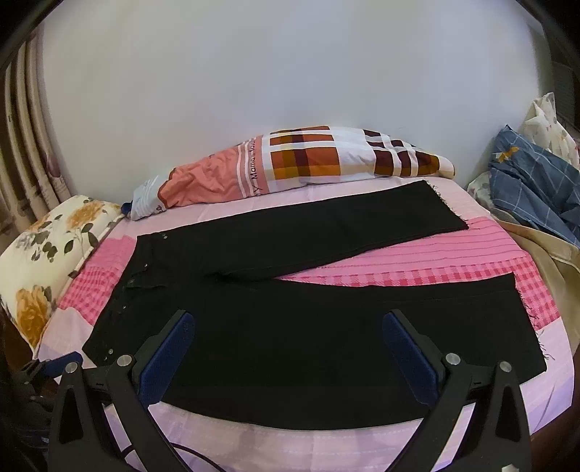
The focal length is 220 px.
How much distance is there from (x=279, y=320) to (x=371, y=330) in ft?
0.412

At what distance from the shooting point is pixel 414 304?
278 millimetres

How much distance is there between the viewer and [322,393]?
21.1 centimetres

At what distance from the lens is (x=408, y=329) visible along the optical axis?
85 mm

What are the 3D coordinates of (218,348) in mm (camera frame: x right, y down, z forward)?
(-98, 140, 270)

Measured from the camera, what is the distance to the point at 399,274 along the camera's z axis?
32.7 centimetres

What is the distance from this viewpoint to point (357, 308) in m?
0.293

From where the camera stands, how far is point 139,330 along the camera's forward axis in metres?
0.288

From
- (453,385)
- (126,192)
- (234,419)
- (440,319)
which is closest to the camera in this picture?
(453,385)

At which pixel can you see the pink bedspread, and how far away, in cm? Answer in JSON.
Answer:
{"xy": [417, 261], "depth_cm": 33.7}

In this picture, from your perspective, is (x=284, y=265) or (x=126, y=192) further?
(x=126, y=192)

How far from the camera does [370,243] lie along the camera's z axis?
1.279 ft

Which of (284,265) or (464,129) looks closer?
(284,265)

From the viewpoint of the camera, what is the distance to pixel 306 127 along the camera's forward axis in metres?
0.589

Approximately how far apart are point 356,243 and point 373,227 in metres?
0.062

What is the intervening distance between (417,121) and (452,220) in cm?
39.6

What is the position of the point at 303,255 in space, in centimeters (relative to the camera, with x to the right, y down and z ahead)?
(2.3, 1.8, 39.0)

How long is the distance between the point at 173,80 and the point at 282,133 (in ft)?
1.394

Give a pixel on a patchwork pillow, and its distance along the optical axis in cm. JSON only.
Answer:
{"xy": [308, 160], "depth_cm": 54.1}
